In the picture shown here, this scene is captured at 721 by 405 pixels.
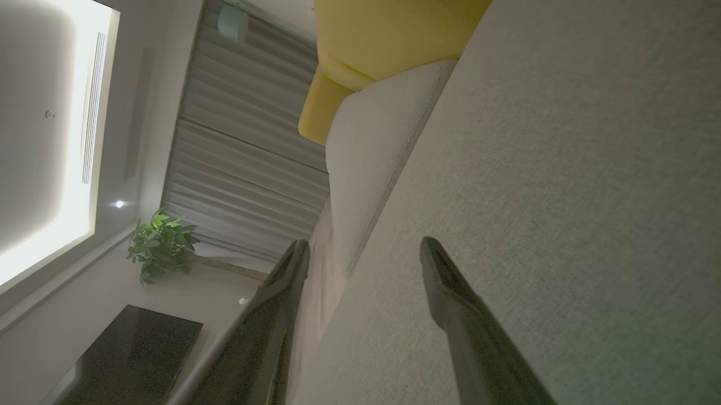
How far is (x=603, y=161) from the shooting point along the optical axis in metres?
0.141

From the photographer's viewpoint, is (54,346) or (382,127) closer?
(382,127)

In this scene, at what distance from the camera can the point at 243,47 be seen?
3153mm

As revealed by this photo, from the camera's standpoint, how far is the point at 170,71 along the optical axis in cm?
303.0

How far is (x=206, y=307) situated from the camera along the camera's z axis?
2990 millimetres

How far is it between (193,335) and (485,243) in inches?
121.39

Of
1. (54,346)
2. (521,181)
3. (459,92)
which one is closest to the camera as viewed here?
(521,181)

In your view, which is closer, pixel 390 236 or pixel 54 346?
pixel 390 236

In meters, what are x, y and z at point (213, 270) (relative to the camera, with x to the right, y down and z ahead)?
(-1.885, 0.577, 3.521)

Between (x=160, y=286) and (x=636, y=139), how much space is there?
12.190 ft

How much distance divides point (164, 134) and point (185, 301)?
2.000m

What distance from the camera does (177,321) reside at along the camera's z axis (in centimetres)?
263.2

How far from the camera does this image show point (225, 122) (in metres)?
3.434

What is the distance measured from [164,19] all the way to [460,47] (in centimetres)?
363.7

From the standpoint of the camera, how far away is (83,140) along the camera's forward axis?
2.267 metres

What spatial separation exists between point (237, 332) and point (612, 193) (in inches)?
6.80

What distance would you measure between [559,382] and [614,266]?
0.060m

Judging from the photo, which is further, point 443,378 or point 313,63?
point 313,63

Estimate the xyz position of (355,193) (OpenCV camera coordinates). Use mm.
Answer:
(-15, -83, 719)

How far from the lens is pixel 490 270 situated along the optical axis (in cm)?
18.5

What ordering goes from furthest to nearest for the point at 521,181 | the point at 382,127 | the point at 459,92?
the point at 382,127, the point at 459,92, the point at 521,181

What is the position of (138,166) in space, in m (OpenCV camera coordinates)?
(-2.703, -0.710, 3.299)

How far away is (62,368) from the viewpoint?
1.920m
